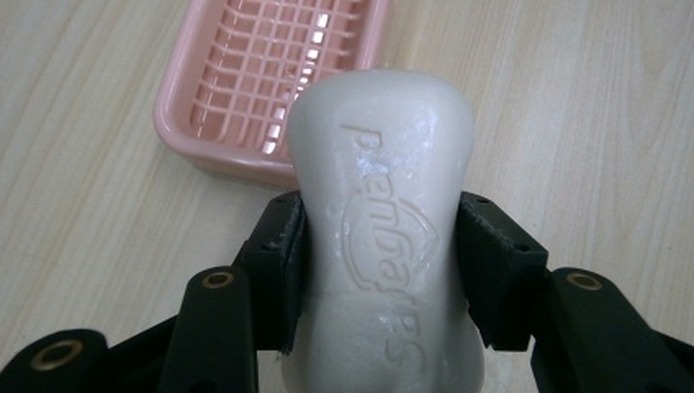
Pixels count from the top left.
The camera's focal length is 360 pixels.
Find the distance between the spot at 558,190 and the camera. No need to be exact. Write numbers in words.
=> seventeen centimetres
Say the depth of the dish at 262,81. No need to be exact. Write numbers in words. Write "absent" for anything that's not in the picture.
=> seventeen centimetres
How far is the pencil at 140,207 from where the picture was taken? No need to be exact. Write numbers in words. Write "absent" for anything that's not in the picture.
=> absent
